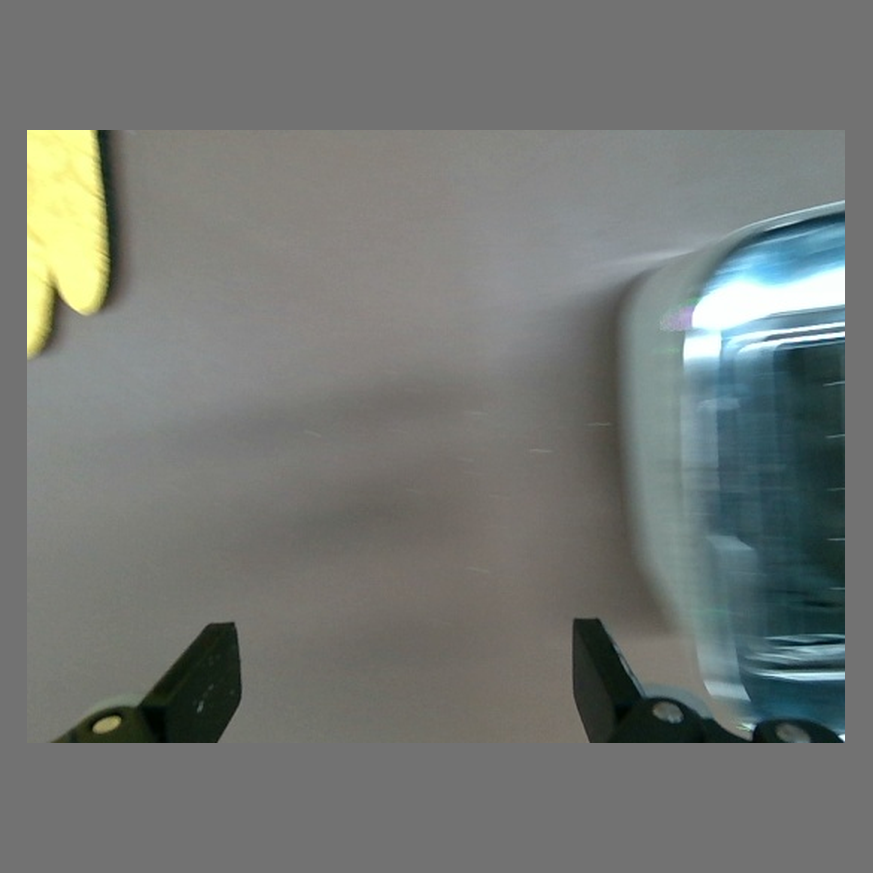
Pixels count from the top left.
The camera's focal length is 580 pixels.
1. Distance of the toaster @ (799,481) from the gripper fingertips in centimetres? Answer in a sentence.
The separation between the fingertips and the toaster @ (799,481) measures 19.8 centimeters.
